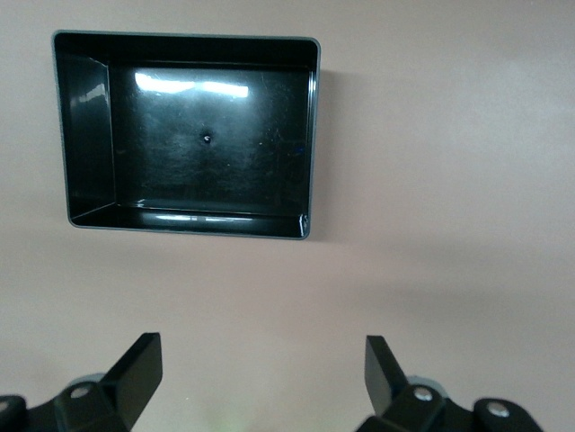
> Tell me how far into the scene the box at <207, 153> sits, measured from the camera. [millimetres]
528
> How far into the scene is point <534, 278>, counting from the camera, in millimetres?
539
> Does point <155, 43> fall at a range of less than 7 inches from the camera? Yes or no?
No.
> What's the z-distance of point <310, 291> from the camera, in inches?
22.1
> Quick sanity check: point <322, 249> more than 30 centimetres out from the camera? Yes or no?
Yes.
